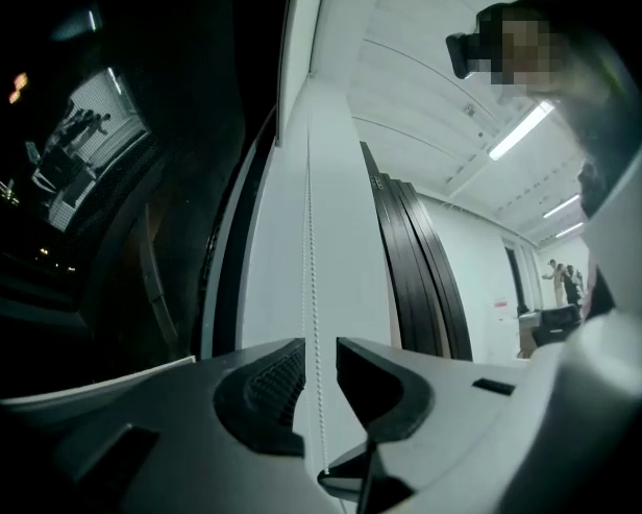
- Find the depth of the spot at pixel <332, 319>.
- About 0.242 meters.
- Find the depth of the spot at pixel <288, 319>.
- About 0.229 meters.
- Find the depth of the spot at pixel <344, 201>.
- About 0.333 meters.
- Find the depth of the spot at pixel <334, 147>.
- About 0.405 meters.
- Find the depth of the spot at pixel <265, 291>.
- About 0.237 meters.
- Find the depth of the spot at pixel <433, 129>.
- About 1.241 meters.
